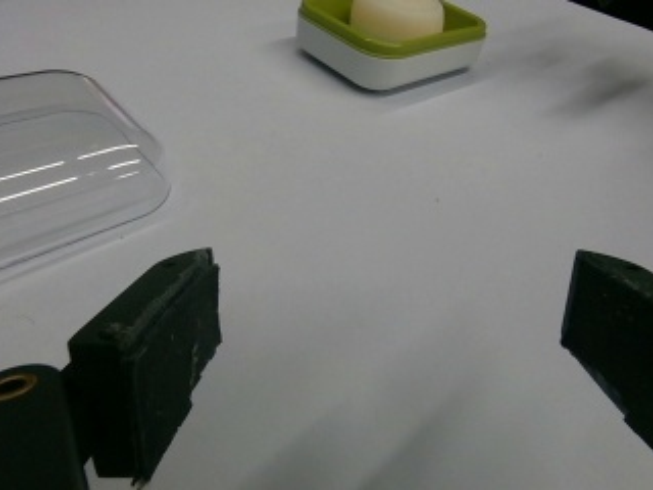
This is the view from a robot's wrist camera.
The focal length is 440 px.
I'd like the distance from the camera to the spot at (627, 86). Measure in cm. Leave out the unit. 38.9
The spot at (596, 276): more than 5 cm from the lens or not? yes
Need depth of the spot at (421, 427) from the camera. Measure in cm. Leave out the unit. 14.7
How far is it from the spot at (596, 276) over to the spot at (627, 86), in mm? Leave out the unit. 410
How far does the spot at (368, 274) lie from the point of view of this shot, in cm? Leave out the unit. 19.1
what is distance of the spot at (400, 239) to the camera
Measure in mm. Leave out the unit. 209
